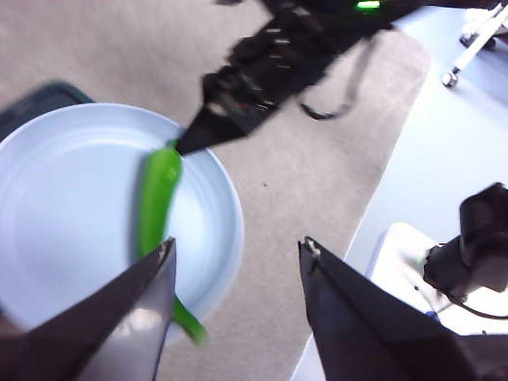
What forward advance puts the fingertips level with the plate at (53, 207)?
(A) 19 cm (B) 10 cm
(A)
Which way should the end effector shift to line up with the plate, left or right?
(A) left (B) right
(A)
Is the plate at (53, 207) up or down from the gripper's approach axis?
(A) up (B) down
(B)
